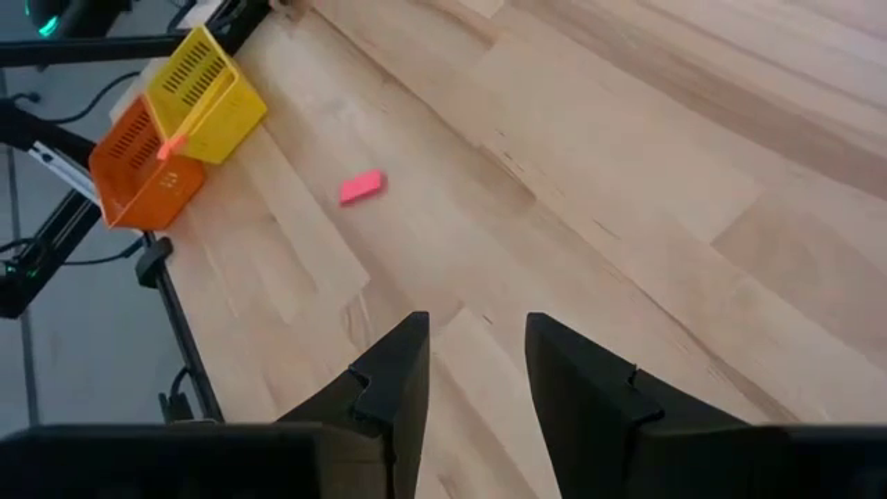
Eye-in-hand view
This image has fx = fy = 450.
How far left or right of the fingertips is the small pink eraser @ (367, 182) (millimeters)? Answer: 77 millimeters left
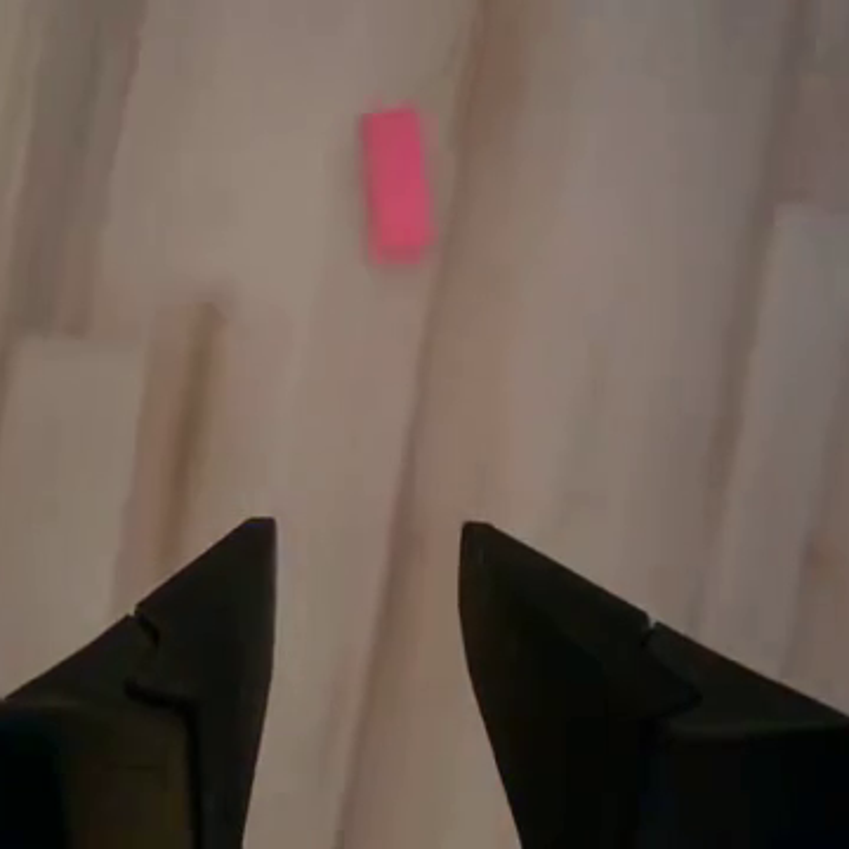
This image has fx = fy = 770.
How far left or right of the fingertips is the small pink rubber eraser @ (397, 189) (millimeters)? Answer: 19 millimeters right
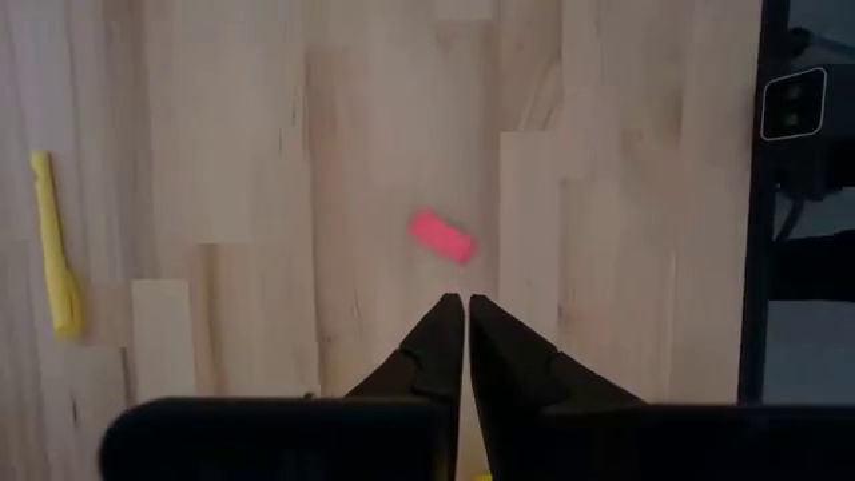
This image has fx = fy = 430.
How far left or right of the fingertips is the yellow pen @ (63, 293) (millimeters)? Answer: 274 millimeters left
